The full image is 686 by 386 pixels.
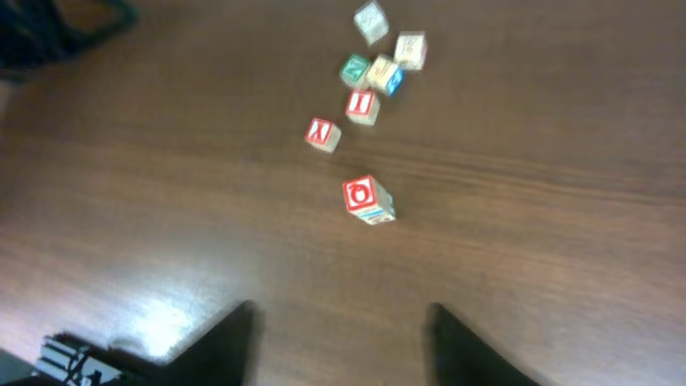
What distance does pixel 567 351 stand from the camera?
0.326 m

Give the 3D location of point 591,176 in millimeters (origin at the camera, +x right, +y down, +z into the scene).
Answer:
(256, -16, 351)

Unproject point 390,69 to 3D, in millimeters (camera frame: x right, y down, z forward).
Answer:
(61, -147, 417)

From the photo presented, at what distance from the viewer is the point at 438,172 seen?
403mm

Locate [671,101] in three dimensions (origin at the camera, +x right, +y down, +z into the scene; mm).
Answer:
(328, -89, 342)

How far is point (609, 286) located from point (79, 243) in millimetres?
737

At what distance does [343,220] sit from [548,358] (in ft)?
0.827

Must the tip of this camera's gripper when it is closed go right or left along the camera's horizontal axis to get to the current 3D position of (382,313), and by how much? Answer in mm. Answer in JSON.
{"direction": "right", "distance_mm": 48}

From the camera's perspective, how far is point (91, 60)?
67.7 cm

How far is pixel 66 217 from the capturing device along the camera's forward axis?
60.4 cm

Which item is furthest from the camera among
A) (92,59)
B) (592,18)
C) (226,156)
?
(92,59)

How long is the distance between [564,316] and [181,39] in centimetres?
68.1

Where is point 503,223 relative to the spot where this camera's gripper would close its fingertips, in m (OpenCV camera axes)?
(0.174, -0.001, 0.274)

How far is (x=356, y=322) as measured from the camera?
1.307 feet

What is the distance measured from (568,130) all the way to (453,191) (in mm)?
134

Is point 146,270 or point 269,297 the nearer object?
point 269,297

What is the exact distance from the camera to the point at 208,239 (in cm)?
49.2

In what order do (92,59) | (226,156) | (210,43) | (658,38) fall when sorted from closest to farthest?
(658,38), (226,156), (210,43), (92,59)

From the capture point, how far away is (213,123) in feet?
1.752

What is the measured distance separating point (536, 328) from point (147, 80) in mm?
681

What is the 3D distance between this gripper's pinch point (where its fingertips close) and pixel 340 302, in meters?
0.329

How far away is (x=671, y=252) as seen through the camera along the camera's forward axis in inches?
12.44

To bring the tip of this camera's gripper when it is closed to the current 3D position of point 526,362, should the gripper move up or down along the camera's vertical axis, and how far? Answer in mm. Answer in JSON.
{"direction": "down", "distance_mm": 132}

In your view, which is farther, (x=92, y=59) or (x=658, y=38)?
(x=92, y=59)

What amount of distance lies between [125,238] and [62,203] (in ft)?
0.590

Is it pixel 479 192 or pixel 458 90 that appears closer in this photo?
pixel 479 192

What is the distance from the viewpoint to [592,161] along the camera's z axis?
0.353 meters
